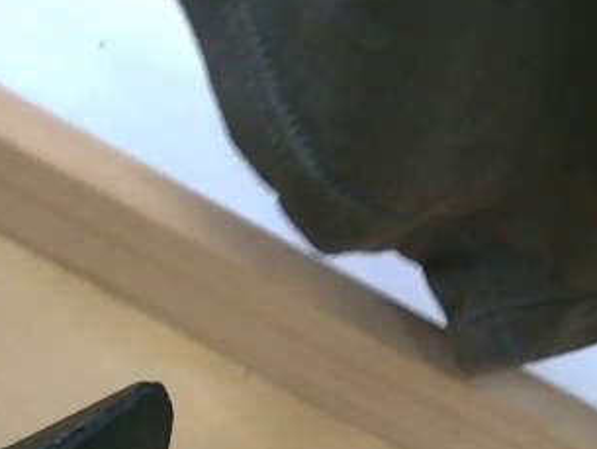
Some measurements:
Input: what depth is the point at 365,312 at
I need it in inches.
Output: 8.7 inches
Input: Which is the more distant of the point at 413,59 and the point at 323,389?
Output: The point at 323,389
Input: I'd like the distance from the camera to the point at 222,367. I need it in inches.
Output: 9.7 inches
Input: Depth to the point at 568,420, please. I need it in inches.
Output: 8.4 inches
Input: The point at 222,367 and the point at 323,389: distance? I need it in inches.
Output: 1.3 inches
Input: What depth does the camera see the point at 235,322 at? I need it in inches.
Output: 9.5 inches
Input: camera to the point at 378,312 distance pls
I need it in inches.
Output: 8.7 inches
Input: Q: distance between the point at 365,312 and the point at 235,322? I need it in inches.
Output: 1.7 inches
